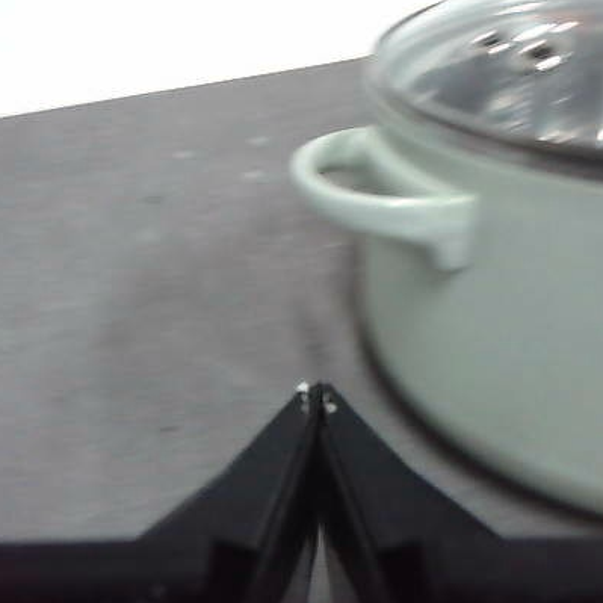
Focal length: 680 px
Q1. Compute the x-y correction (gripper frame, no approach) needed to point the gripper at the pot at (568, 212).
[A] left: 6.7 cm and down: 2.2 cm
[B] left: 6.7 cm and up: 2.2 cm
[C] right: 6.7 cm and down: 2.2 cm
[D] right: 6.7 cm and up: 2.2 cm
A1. [D]

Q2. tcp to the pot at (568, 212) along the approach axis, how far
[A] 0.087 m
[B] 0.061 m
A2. [B]

